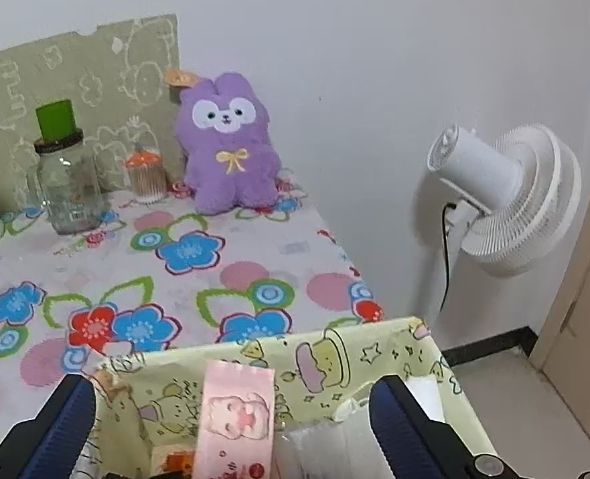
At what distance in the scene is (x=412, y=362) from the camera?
23.9cm

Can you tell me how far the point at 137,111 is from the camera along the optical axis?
24.10 inches

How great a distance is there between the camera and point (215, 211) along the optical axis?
0.57 meters

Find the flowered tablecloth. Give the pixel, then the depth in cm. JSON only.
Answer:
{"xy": [167, 247], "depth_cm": 49.7}

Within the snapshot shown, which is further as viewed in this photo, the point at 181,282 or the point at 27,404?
the point at 181,282

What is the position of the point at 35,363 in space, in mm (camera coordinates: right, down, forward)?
(-244, 116, 322)

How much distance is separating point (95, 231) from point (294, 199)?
294 mm

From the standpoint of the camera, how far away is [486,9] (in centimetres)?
67.0

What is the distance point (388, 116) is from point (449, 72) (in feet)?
0.53

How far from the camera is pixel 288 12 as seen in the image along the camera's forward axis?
0.60 metres

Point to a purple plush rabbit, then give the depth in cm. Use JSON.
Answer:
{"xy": [228, 147], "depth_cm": 55.6}

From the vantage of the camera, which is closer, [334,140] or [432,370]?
[432,370]

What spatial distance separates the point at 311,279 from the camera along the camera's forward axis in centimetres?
44.4

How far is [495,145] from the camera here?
71.7cm

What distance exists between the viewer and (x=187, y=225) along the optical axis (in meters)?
0.55

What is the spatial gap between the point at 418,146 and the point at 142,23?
1.813 feet

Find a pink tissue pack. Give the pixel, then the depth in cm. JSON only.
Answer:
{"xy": [238, 442], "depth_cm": 19.4}

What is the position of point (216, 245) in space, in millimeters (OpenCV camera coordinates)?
(-96, 8, 500)

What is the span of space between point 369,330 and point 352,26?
1.905ft

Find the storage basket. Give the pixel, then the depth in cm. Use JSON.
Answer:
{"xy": [375, 347], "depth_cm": 24.2}

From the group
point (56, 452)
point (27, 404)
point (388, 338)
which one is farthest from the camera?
point (27, 404)
